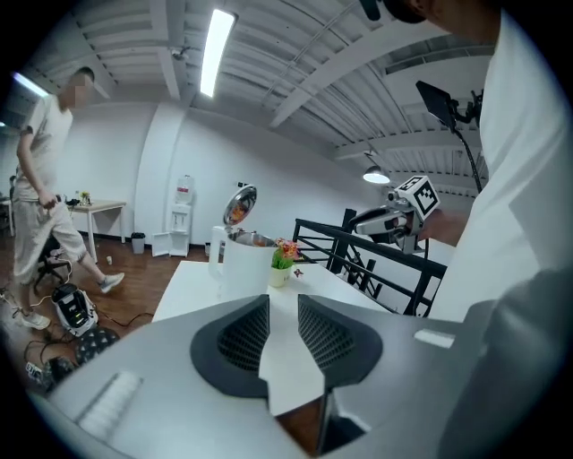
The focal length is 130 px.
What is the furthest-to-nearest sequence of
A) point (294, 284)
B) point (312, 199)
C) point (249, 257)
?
1. point (312, 199)
2. point (294, 284)
3. point (249, 257)

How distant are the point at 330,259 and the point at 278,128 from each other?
9.514 feet

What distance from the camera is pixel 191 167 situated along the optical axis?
201.0cm

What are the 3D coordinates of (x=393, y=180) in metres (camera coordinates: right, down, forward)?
(3.439, -1.549, 3.529)

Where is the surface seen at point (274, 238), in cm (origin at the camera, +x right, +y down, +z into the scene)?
(-26.6, 22.7, 304.3)

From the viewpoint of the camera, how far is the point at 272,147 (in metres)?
2.608

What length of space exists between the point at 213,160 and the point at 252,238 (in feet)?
8.267

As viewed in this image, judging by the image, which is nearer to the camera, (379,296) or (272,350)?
(272,350)

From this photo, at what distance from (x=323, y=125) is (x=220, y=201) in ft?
8.775

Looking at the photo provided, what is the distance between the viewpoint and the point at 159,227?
70.12 inches

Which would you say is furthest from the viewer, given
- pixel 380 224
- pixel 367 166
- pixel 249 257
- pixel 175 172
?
pixel 367 166

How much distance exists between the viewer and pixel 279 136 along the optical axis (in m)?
2.607

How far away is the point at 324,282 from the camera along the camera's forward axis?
64.4 centimetres

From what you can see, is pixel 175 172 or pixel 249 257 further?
pixel 175 172

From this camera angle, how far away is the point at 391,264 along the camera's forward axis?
130.46 inches

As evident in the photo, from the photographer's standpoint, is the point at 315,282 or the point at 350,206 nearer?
the point at 315,282

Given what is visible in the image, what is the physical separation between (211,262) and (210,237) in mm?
2414

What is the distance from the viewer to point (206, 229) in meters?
2.384

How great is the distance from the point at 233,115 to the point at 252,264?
3.032 meters

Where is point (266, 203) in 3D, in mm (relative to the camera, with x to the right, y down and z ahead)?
(-419, -530, 2817)

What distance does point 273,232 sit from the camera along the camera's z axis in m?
3.003

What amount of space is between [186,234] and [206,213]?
58.2cm

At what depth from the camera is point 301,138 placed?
2822 millimetres
